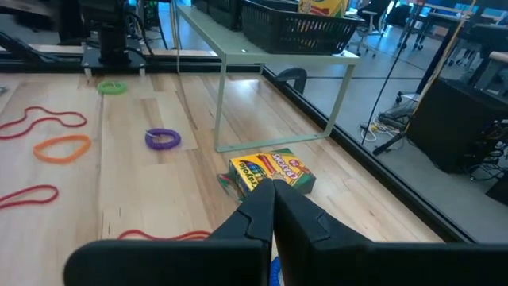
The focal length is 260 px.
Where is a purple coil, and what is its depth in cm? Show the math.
Pixel: (155, 132)
Opposite edges: (145, 139), (180, 139)
Span in the image = 180 - 145 = 35 px
True span ≈ 5.2 cm
Depth = focal length * true span / span in the image = 260 * 5.2 / 35 = 38.6 cm
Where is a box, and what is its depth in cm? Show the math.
Pixel: (278, 164)
Opposite edges: (219, 178), (308, 169)
Span in the image = sqrt((308 - 219)^2 + (178 - 169)^2) = 89 px
True span ≈ 12.4 cm
Depth = focal length * true span / span in the image = 260 * 12.4 / 89 = 36.2 cm
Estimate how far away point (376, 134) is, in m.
2.31
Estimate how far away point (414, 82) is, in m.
3.66
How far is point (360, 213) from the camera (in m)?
0.34
